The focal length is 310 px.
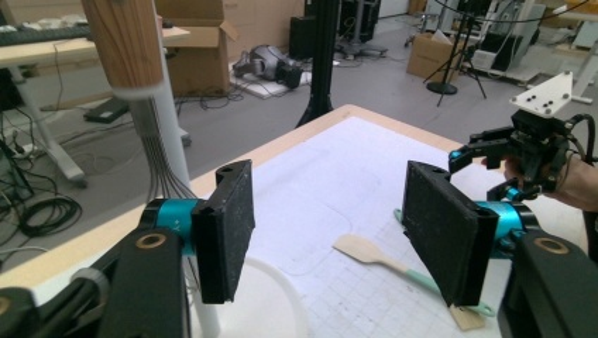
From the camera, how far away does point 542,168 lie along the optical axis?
1.247ft

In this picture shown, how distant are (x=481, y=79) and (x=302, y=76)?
1858mm

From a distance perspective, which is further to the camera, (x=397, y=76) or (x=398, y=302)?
(x=397, y=76)

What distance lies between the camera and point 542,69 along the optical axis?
3.43 meters

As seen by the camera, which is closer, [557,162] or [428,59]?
[557,162]

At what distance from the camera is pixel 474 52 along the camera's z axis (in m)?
3.18

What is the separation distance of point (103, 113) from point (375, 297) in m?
2.21

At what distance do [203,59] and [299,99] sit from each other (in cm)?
77.9

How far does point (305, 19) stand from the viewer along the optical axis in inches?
124.03

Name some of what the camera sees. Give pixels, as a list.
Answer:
- handle (129, 42)

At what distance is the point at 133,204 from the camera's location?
4.564 ft

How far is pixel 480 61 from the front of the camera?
10.382ft

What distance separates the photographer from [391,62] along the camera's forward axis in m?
3.46

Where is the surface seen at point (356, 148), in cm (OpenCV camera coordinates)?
(12.5, -4.4, 67.3)

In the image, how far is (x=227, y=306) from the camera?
1.148 feet

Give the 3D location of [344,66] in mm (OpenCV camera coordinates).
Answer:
(483, -1081, 3248)

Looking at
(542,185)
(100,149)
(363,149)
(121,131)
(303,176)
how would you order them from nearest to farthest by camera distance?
(542,185) → (303,176) → (363,149) → (100,149) → (121,131)

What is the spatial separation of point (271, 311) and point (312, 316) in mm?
49
